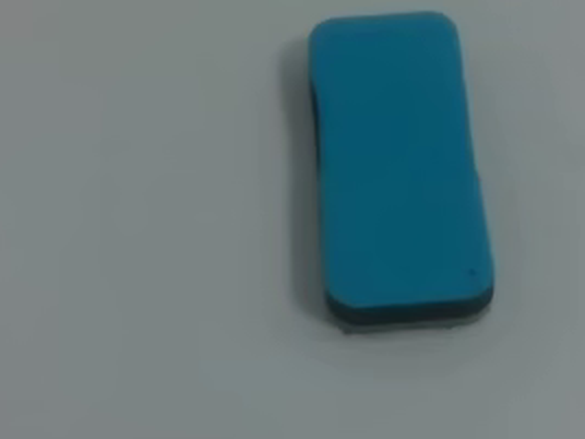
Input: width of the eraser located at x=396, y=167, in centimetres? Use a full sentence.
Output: The physical width of the eraser located at x=396, y=167 comes out to 4.3 cm.
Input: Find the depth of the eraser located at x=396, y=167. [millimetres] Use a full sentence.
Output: In camera coordinates, the eraser located at x=396, y=167 has a depth of 358 mm.
